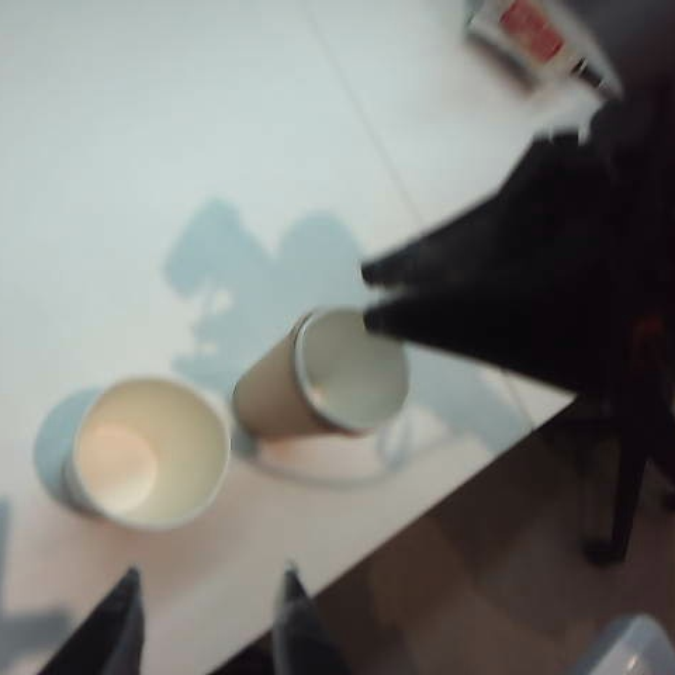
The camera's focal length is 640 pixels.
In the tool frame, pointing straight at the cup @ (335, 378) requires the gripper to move down.
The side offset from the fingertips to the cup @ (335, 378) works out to 45 mm to the right.
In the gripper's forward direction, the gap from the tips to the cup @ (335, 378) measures 269 mm.
